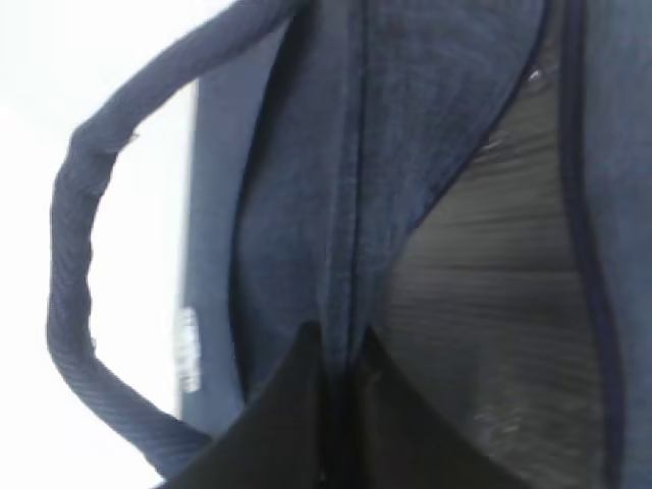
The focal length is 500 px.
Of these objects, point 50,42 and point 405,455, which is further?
point 50,42

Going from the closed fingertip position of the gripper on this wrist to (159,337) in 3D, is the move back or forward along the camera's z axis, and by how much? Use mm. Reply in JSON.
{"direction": "forward", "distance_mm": 201}

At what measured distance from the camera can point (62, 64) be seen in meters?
0.32

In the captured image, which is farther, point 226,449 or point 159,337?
point 159,337

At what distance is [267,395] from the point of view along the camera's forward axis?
0.09 m

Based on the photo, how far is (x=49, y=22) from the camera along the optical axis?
1.065 feet

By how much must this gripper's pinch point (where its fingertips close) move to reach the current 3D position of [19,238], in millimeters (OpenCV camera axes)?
(-196, -28, 200)

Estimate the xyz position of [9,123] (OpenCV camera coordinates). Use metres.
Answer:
(-0.201, -0.066, 0.322)

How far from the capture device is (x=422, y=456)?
6.8 cm

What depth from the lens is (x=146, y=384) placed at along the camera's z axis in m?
0.32

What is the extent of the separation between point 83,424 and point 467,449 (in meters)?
0.31

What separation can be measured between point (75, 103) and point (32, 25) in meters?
0.06

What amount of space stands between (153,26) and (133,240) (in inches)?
5.46

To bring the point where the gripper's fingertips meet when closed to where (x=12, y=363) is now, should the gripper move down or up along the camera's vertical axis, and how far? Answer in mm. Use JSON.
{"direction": "down", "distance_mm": 49}

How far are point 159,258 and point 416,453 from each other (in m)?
0.28

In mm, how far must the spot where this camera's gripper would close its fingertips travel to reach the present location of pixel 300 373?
30

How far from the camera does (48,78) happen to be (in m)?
0.32

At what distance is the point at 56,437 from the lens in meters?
0.32

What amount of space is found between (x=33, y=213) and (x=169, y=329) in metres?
0.11

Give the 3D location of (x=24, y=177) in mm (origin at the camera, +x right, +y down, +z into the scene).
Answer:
(-191, -32, 321)

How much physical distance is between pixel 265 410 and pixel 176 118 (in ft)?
0.91

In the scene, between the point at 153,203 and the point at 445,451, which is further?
the point at 153,203

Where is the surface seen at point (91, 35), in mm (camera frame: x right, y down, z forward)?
(-151, -124, 325)

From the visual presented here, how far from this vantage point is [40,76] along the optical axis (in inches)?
12.74

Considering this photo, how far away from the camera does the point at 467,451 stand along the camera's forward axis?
0.07 meters
